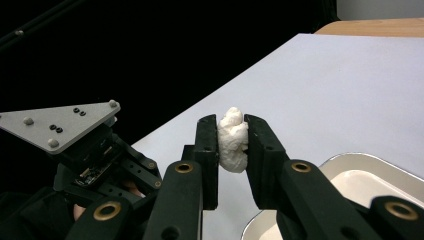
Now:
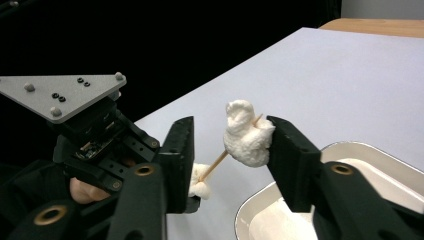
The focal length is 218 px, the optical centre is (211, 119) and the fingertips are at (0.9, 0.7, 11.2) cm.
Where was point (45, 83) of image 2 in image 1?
[43, 116]
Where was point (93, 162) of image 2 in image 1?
[92, 188]
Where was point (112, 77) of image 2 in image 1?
[106, 105]
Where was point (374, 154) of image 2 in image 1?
[378, 164]
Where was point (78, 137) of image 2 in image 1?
[77, 165]
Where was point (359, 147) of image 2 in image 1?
[362, 158]
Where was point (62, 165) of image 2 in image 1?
[63, 193]
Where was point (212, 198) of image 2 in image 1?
[219, 215]
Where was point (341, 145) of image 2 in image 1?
[344, 157]
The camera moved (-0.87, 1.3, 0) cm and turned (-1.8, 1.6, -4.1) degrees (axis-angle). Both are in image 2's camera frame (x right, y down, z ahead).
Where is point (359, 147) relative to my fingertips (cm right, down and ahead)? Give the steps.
Match in image 1: (362, 158)
Lens distortion: small
With the camera's turn undone = (362, 158) rotated by (1.8, -1.6, 4.1) degrees = (350, 161)
Disparity in y = 161 - 147 = 14 px
Pixels from centre = 161 - 119 = 42 px
Depth = (focal length · move down - pixels from centre · move ahead) / disparity = (218 · 1.3 - 42 · 0) / 14 = (283.4 - 0) / 14 = 283.4 / 14 = 20.2 cm
Right of the camera = (x - centre x) · depth / focal length = (359 - 211) · 20.2 / 218 = 13.7 cm
Down from the camera = (y - centre y) · depth / focal length = (147 - 119) · 20.2 / 218 = 2.6 cm
From the fingertips = (right, down, depth) - fingertips = (13.7, 2.6, 20.2) - (0.9, 0.7, 11.2) = (12.8, 1.9, 9.0) cm
Would the fingertips close on that exact spot? no
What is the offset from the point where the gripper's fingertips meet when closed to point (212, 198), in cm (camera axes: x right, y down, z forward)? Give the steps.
Match in image 1: (219, 215)
Lens distortion: small
With the camera's turn undone = (219, 215) rotated by (1.8, -1.6, 4.1) degrees = (206, 207)
Disparity in y = 207 - 198 = 9 px, too small to triangulate
Depth by eye ≈ 25.0 cm
Right of the camera = (x - centre x) · depth / focal length = (212 - 211) · 25.0 / 218 = 0.1 cm
Down from the camera = (y - centre y) · depth / focal length = (198 - 119) · 25.0 / 218 = 9.1 cm
From the fingertips = (right, down, depth) - fingertips = (0.1, 9.1, 25.0) - (0.9, 0.7, 11.2) = (-0.8, 8.4, 13.8) cm
Would the fingertips close on that exact spot? no
